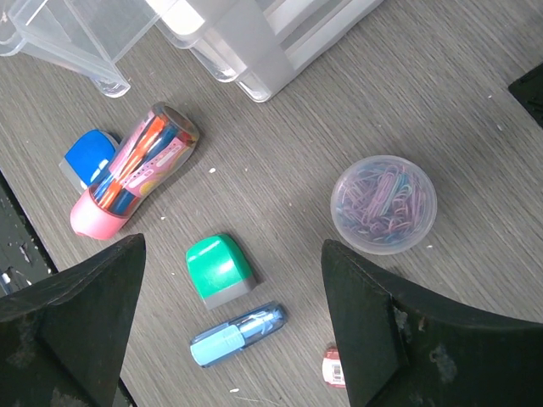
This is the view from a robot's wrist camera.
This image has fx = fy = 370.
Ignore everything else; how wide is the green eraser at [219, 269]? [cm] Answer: 4.5 cm
